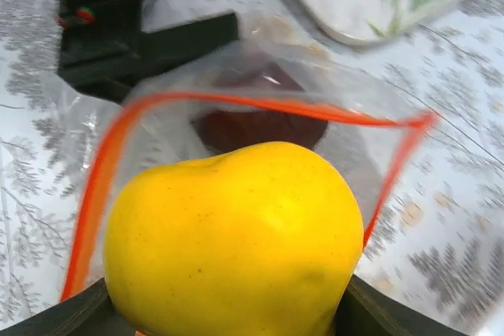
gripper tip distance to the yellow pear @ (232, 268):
5.4 centimeters
